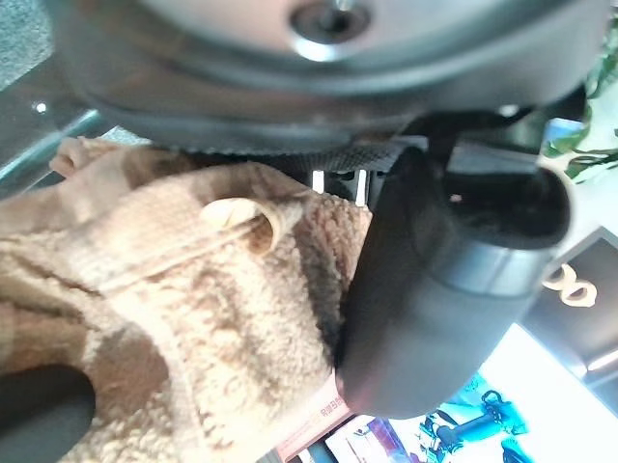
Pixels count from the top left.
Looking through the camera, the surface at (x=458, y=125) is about 53 millimetres away.
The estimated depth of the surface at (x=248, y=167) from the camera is 75 millimetres.
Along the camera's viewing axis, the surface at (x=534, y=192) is 56 millimetres out.
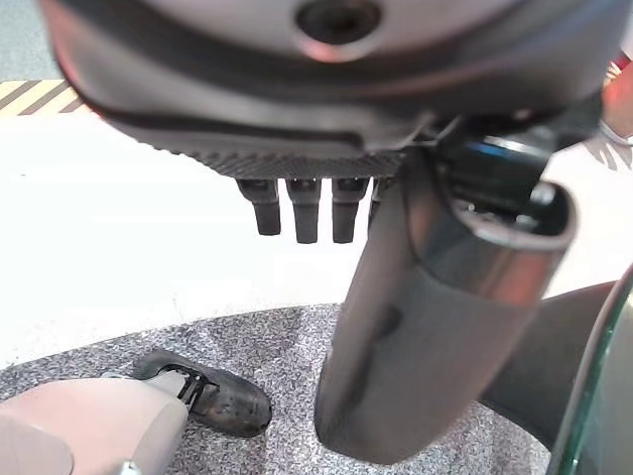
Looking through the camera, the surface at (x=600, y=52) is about 42 millimetres away.
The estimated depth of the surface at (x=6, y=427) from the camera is 145 millimetres.
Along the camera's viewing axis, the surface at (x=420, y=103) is 49 millimetres out.
